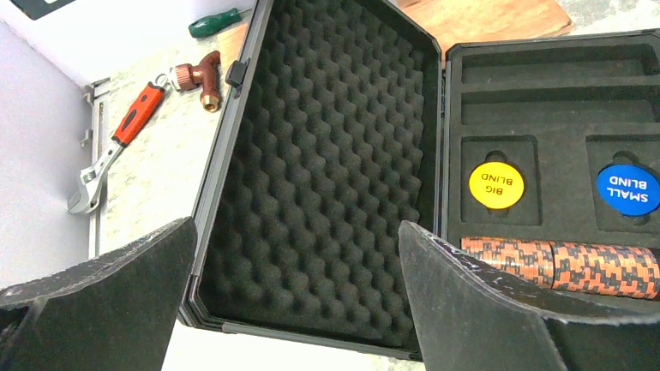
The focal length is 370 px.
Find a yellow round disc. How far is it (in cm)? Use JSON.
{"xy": [496, 185], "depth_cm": 35.4}
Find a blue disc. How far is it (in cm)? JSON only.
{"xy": [628, 188], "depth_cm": 32.1}
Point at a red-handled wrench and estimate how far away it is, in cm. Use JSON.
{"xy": [116, 144], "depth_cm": 56.2}
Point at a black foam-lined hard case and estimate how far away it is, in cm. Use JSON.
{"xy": [326, 146], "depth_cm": 29.9}
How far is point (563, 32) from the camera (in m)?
0.438
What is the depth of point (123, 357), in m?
0.093
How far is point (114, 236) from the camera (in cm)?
50.7
